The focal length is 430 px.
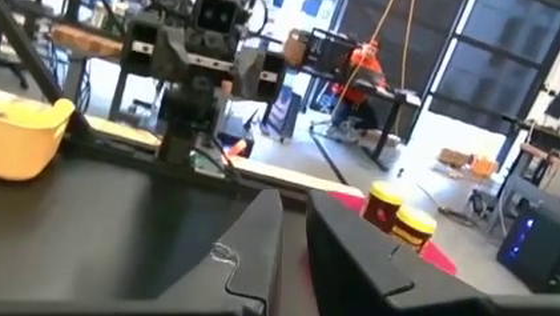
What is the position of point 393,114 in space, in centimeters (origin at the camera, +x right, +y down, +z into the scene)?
(122.6, -48.2, 476.2)

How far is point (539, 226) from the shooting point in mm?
3183

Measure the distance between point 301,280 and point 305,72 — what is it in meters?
3.83

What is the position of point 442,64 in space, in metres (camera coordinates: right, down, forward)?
(1.889, -1.089, 5.086)

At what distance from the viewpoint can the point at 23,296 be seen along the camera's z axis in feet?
1.17

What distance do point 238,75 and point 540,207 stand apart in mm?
3413

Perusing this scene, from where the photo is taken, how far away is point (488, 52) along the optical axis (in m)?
5.13

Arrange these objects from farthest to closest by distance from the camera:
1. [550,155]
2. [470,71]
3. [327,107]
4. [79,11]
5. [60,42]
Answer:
[470,71] → [327,107] → [550,155] → [79,11] → [60,42]

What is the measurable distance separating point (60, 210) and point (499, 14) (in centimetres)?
557.2

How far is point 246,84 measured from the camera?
0.49m

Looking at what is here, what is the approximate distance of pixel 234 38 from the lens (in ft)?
1.69

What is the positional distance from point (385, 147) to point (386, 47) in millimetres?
1162

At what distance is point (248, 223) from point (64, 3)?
199.6cm

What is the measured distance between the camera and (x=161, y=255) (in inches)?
18.95

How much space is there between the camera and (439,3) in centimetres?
486.6

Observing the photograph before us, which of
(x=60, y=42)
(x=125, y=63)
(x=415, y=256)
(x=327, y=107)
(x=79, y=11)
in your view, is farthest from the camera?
(x=327, y=107)

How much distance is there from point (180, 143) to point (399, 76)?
471.8 cm

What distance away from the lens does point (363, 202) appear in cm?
68.9

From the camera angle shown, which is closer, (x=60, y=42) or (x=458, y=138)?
(x=60, y=42)

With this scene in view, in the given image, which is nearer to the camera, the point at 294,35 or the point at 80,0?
the point at 80,0

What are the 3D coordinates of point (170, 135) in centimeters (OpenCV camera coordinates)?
(-17.2, -3.6, 67.5)

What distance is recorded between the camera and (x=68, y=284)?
0.39m

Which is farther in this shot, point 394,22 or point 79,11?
point 394,22
